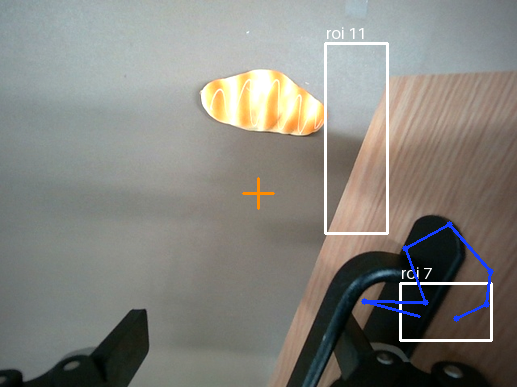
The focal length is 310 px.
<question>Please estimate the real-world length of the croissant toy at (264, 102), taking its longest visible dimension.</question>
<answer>13.2 cm</answer>
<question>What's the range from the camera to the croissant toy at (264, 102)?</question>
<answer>31.3 cm</answer>
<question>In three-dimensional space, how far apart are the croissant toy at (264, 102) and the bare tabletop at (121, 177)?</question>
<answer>18.5 cm</answer>
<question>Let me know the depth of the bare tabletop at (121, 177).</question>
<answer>35.9 cm</answer>
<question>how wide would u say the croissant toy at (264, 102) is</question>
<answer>6.0 cm</answer>
